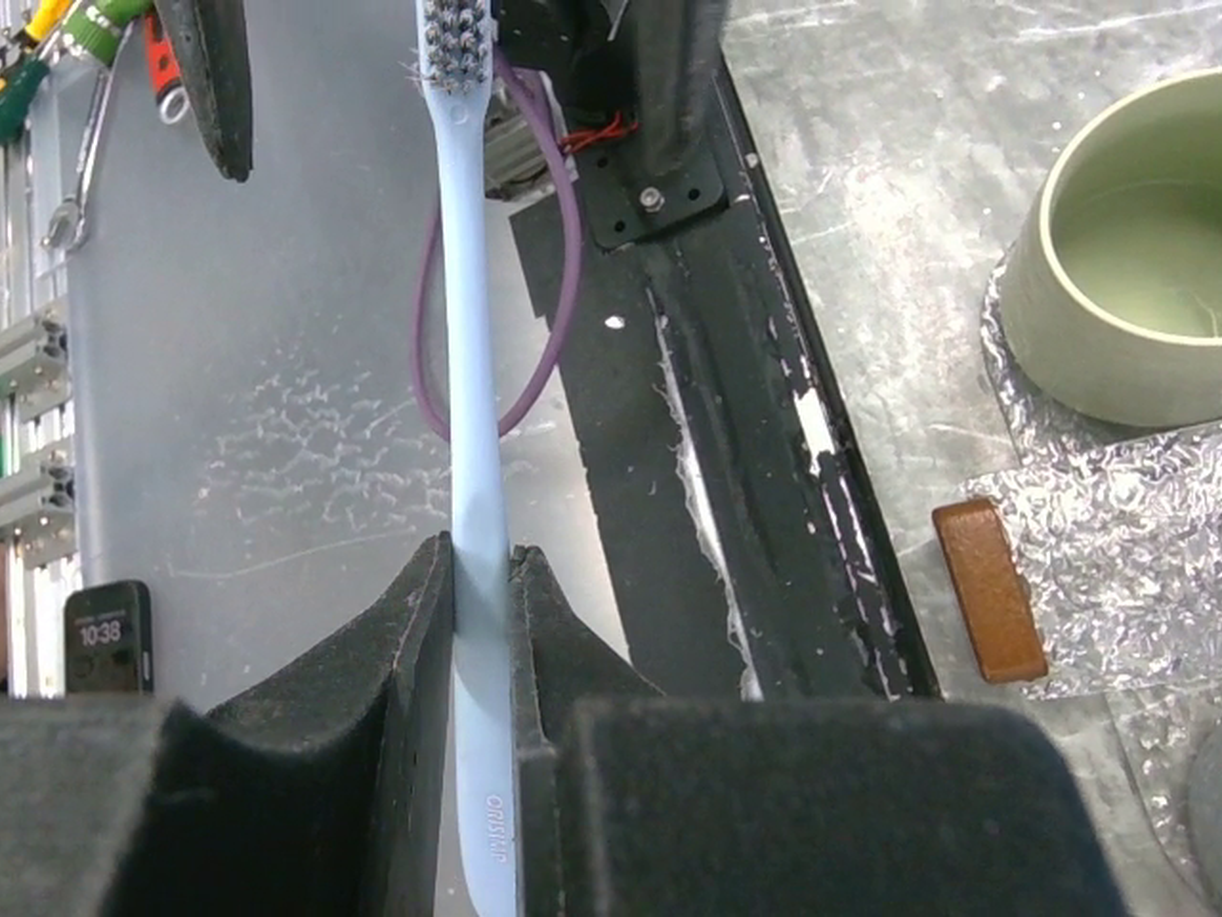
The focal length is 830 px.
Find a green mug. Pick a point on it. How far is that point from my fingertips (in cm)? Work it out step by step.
Where the fingertips would meet: pixel (483, 559), depth ~ 14.9 cm
Green mug: pixel (1156, 285), depth ~ 32.6 cm
Ahead = object depth - fingertip depth = 32.6 - 14.9 = 17.7 cm
Right of the fingertips ~ 26.1 cm
Down from the fingertips ~ -8.6 cm
Total distance = sqrt(ahead**2 + right**2 + down**2) = sqrt(17.7**2 + 26.1**2 + (-8.6)**2) = 32.7 cm
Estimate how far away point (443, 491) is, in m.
0.46
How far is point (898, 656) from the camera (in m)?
0.35
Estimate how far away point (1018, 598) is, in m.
0.27
